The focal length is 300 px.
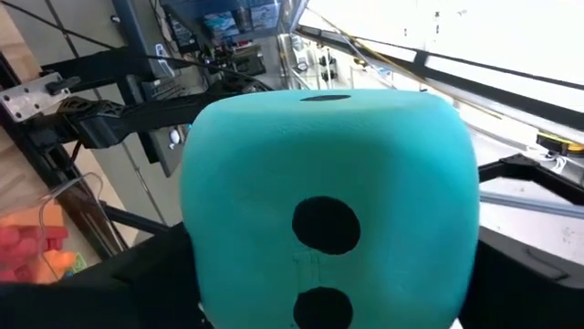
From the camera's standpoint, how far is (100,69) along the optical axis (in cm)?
47.3

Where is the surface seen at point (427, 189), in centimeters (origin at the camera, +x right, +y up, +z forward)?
(3.0, -0.5, 6.6)

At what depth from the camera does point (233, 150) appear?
0.071 m

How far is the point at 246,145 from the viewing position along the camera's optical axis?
7.0 cm

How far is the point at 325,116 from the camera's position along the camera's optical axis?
6.9 centimetres

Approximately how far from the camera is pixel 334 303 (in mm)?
76

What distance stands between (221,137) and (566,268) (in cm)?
8.2

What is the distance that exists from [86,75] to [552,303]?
596 millimetres

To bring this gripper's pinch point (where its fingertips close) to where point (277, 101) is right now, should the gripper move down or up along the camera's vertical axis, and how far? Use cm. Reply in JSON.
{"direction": "up", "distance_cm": 3.6}

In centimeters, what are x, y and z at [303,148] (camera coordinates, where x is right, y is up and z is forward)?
(0.2, 0.4, 6.9)

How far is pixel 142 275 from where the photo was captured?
0.062 m

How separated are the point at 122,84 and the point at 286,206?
51.2cm

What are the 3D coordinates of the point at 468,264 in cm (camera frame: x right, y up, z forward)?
(4.3, -2.4, 7.2)

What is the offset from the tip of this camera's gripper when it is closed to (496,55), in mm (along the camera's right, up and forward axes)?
(1048, 604, 1420)

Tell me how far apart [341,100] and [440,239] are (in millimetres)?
41

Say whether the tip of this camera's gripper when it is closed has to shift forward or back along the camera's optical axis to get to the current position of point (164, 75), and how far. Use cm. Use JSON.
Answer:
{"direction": "forward", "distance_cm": 37.7}

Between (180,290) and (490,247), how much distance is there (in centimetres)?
8.0

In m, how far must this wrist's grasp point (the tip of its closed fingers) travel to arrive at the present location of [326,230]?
0.038

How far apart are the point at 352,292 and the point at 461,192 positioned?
36mm

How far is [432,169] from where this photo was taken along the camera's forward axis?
6.5cm

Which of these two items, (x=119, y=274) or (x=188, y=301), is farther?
(x=188, y=301)

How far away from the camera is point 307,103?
0.075 meters

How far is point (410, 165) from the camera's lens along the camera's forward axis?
0.065m
